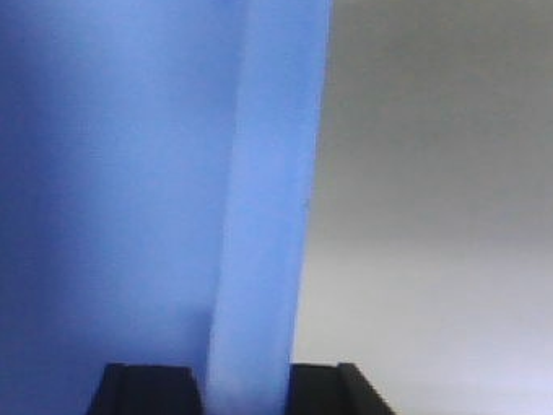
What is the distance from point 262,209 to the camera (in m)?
0.108

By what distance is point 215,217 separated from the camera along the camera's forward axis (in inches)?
6.54

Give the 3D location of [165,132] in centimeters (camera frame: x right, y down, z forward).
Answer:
(-2.4, -1.6, 17.4)

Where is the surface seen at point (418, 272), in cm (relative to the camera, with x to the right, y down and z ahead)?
(21.1, 9.7, 121.5)

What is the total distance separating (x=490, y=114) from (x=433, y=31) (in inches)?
6.18

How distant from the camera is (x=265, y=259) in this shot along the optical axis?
0.108 meters

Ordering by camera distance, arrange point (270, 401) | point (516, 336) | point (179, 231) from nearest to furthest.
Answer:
point (270, 401) → point (179, 231) → point (516, 336)

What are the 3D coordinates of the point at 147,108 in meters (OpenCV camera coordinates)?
(-0.028, -0.022, 0.176)

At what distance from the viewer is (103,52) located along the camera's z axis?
0.181 m

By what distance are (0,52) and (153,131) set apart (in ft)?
0.157

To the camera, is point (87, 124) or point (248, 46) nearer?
point (248, 46)

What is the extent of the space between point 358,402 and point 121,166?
0.098 meters

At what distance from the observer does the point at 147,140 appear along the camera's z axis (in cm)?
17.6

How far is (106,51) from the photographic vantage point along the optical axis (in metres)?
0.181

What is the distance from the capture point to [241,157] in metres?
0.110

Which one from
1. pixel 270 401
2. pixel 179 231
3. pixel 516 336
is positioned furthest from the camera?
pixel 516 336

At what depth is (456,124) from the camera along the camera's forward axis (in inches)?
47.30

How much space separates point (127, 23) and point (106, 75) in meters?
0.013

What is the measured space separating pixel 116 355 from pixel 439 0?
3.753ft

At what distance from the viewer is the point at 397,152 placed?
1.240m

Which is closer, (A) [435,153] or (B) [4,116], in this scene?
(B) [4,116]

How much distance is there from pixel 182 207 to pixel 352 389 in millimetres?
78

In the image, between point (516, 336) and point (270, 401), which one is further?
point (516, 336)
